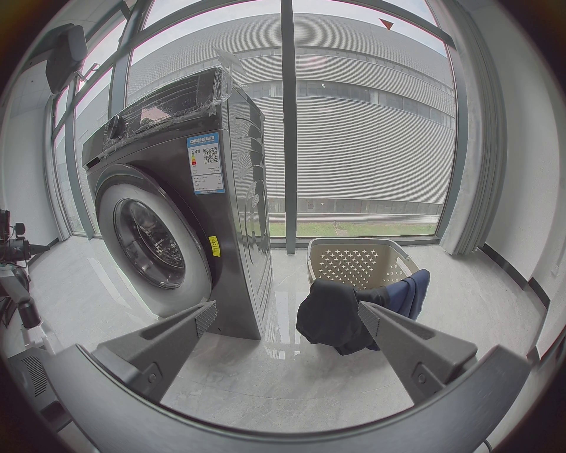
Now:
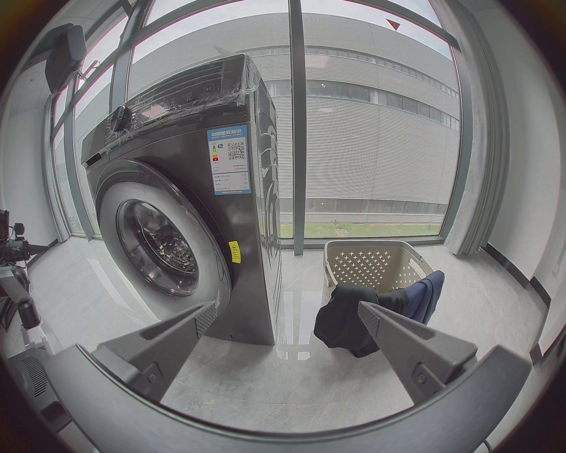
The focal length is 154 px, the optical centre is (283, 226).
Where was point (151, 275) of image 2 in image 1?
[144, 268]
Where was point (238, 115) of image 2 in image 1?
[212, 124]
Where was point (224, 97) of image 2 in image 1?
[198, 108]
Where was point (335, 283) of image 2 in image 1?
[313, 279]
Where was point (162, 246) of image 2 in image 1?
[157, 243]
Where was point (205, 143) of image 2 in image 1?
[185, 149]
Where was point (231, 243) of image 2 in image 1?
[210, 238]
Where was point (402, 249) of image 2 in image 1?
[389, 248]
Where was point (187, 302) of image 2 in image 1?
[177, 294]
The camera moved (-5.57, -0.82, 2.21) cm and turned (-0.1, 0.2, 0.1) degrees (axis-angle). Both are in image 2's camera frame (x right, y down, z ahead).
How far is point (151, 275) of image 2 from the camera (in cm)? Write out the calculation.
In image 1: (144, 268)
Lens distortion: too large to triangulate
Depth by eye ≈ 38.9 cm
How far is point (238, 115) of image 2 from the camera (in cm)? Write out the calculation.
In image 1: (212, 124)
Lens distortion: too large to triangulate
Depth by eye ≈ 19.4 cm
